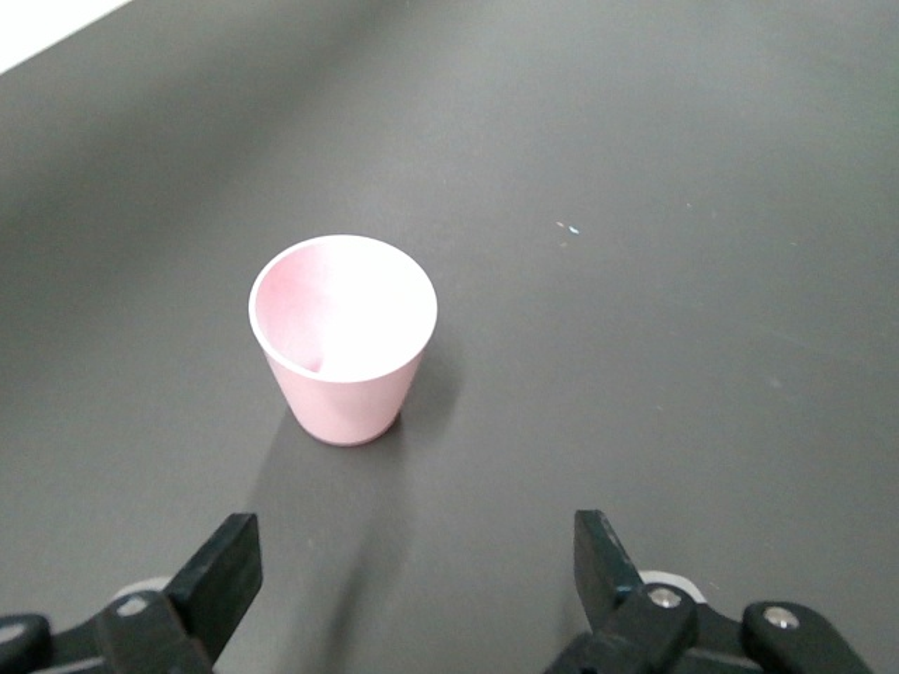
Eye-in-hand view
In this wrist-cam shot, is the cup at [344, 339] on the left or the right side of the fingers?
left
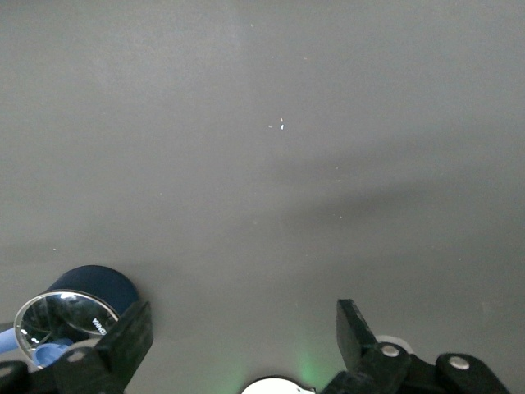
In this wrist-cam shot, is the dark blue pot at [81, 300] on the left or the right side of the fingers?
left
